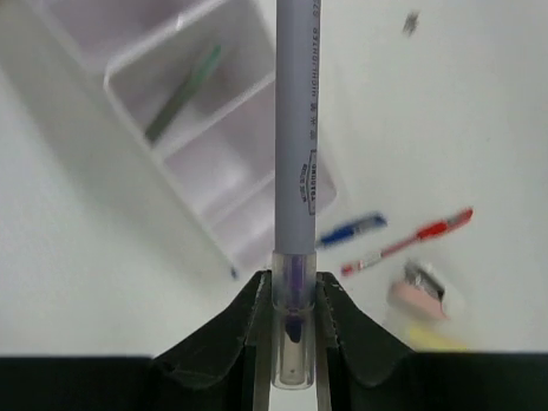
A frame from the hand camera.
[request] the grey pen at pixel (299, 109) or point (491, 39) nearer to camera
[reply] The grey pen at pixel (299, 109)
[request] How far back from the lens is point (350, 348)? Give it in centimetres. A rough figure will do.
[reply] 8 cm
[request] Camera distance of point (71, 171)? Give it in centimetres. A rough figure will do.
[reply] 35 cm
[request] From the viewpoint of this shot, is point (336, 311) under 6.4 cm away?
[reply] No
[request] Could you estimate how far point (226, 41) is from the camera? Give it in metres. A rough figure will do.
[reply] 0.29 m
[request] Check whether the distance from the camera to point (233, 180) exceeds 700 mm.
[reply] No
